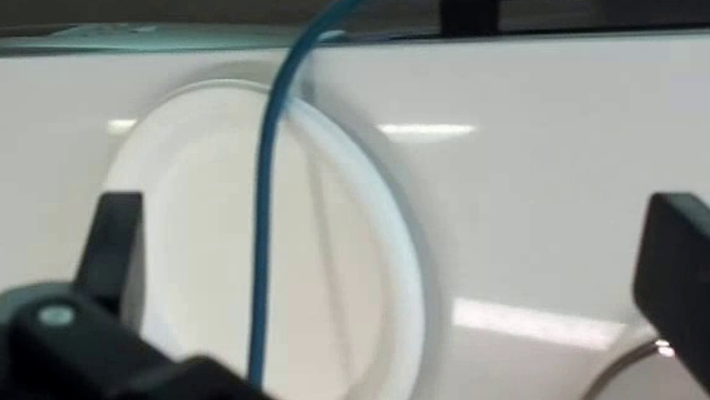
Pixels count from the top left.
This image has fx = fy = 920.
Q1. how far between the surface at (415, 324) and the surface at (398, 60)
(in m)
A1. 0.129 m

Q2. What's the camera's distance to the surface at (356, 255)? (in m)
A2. 0.494 m

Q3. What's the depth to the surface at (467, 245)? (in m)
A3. 0.460 m

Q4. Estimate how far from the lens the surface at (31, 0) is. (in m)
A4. 1.902 m

